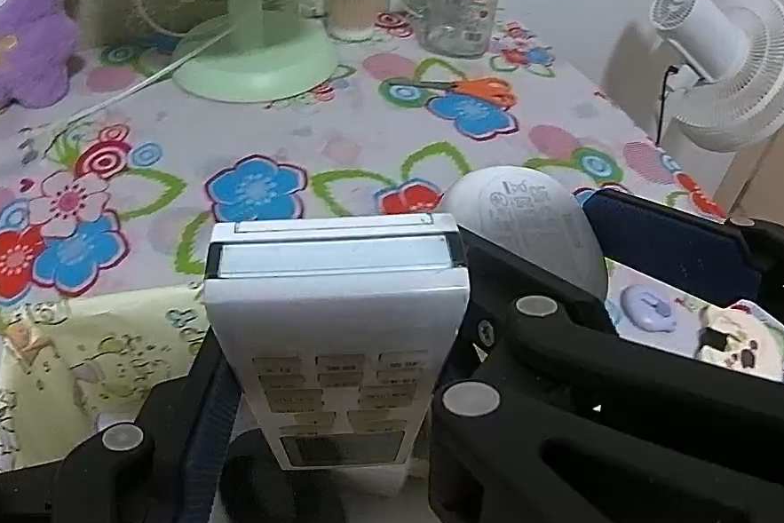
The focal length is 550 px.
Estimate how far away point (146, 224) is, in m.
0.376
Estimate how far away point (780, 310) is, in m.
0.092
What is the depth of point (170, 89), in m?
0.513
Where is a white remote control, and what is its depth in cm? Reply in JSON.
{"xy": [338, 312], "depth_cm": 9.1}
